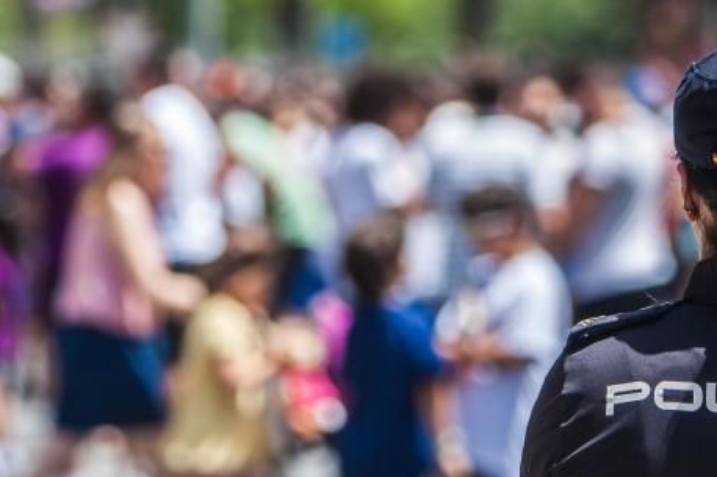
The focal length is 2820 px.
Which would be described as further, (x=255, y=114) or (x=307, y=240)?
(x=255, y=114)

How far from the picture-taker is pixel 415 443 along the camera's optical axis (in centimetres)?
874

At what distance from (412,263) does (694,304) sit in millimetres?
9601

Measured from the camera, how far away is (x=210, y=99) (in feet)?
55.4

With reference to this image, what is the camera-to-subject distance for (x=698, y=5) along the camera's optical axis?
55.7 m

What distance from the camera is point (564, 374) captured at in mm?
3113

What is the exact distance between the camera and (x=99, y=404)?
9998 millimetres

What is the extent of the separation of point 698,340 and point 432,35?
65.4 m

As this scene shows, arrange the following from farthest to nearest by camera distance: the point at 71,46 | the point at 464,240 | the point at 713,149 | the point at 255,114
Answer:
the point at 71,46, the point at 255,114, the point at 464,240, the point at 713,149

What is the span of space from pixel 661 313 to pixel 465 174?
27.1ft

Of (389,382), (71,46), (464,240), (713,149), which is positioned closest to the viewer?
(713,149)

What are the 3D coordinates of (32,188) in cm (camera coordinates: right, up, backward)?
(-149, 23, -1285)

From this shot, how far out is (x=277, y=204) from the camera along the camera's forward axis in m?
12.5

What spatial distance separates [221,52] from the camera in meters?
55.2

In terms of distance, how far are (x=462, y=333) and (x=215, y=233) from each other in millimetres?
3248

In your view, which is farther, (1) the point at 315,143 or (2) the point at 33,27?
(2) the point at 33,27

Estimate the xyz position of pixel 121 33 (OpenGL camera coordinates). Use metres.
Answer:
(-3.39, 2.93, -40.08)

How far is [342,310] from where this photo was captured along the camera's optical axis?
475 inches

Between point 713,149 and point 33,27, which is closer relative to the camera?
point 713,149

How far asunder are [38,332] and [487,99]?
3.59 meters

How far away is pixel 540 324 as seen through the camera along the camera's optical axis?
29.7 ft

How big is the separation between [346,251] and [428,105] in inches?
325

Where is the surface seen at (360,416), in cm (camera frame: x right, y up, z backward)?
(1, -56, -884)
